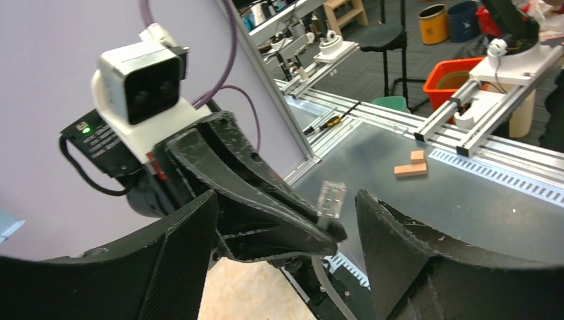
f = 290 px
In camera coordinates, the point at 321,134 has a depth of 104.8 centimetres.
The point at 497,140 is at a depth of 68.2 centimetres.
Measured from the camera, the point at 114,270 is 6.1 centimetres away.
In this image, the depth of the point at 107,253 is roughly 7.2 centimetres.
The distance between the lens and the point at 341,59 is 140.3 centimetres.
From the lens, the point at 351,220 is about 71.5 centimetres away.
